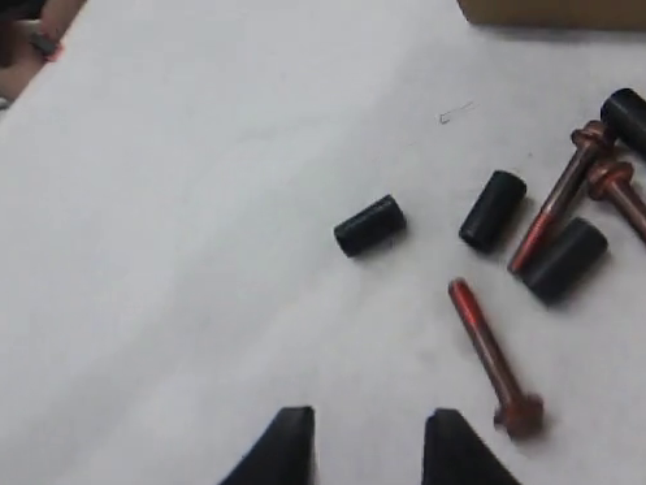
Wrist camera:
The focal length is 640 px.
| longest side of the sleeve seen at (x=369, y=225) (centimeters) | 4 |
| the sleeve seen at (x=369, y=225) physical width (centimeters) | 2 |
